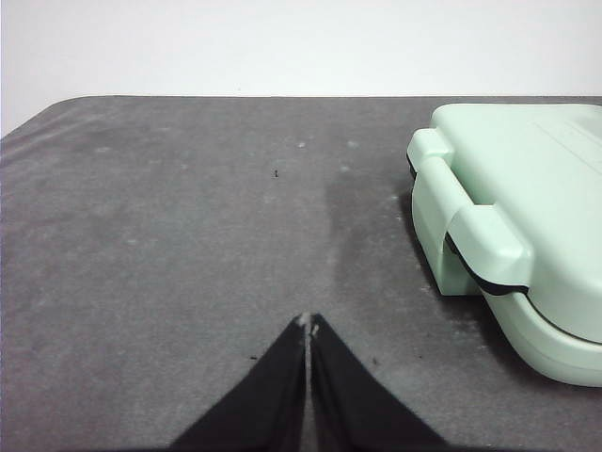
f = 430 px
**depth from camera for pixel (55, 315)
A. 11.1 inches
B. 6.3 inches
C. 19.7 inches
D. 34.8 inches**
A

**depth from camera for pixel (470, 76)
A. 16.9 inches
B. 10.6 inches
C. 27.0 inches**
C

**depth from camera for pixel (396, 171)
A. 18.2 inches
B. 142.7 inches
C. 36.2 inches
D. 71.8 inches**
A

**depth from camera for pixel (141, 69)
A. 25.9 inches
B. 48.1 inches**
A

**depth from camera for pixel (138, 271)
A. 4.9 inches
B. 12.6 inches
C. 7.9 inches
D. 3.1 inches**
B

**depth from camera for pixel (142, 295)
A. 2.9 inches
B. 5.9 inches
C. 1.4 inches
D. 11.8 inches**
D

